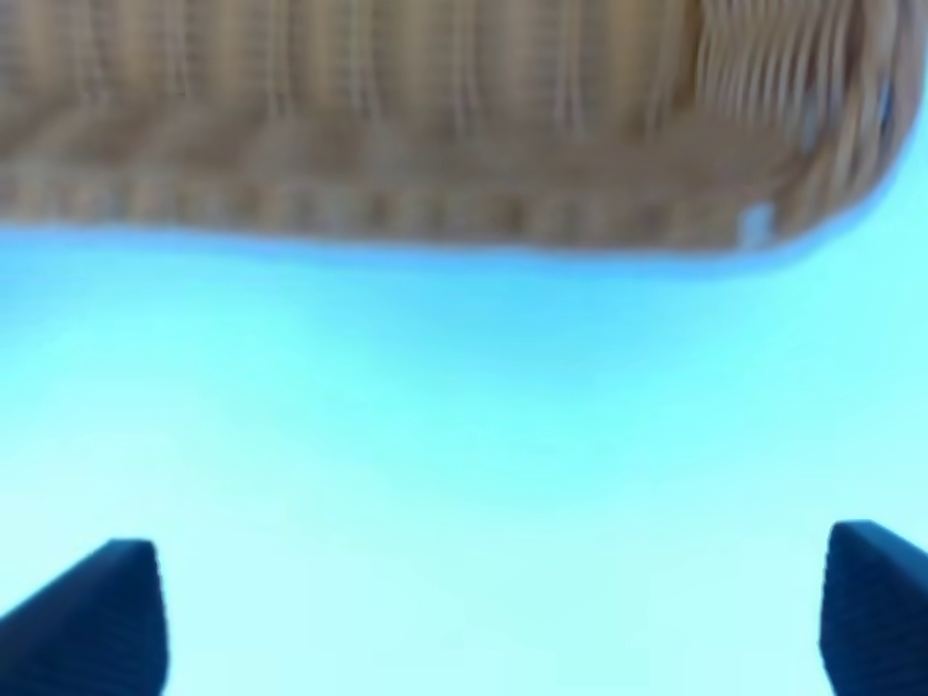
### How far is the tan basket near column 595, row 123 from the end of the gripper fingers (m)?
0.151

